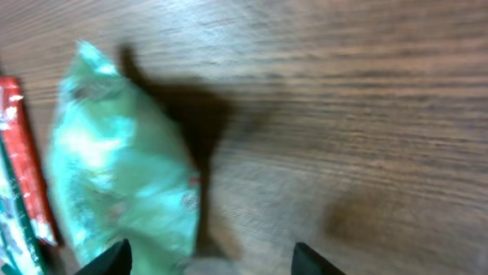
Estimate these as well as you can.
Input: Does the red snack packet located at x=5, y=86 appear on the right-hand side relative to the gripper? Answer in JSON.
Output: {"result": false}
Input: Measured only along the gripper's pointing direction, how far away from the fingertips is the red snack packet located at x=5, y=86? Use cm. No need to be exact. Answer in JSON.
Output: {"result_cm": 13}
